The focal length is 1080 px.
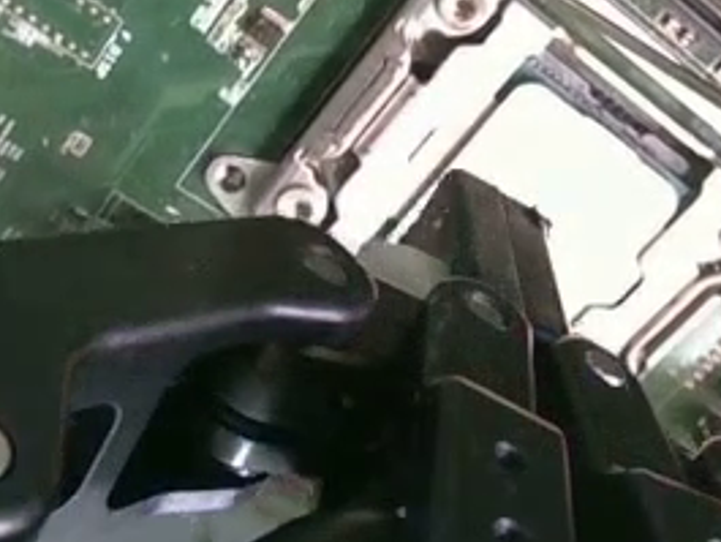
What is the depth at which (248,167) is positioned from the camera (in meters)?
0.201

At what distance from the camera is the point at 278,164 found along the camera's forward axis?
0.651ft

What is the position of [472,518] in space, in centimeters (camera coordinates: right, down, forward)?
(0.9, 1.9, 8.1)

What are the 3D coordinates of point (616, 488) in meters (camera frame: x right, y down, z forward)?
(0.024, 0.020, 0.099)

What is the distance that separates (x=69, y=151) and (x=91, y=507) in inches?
4.53

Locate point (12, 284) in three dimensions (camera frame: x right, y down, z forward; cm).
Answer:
(-2.8, 0.1, 8.8)

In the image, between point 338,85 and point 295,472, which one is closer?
point 295,472

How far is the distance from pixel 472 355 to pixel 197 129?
4.07 inches

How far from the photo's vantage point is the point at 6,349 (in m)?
0.081

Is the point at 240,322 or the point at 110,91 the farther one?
the point at 110,91

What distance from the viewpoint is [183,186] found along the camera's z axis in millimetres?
204

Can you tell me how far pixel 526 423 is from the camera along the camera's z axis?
9.8cm

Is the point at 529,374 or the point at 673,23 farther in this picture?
the point at 673,23

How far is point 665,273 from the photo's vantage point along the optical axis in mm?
205

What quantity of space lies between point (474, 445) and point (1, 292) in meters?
0.041

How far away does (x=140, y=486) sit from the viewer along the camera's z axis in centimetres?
10.6

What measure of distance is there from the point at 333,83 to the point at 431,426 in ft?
0.367

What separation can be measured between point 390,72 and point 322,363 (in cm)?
8.8

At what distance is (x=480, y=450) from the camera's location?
9.0 cm

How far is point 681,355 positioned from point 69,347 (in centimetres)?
16.3

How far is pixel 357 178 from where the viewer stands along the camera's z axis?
0.195 metres
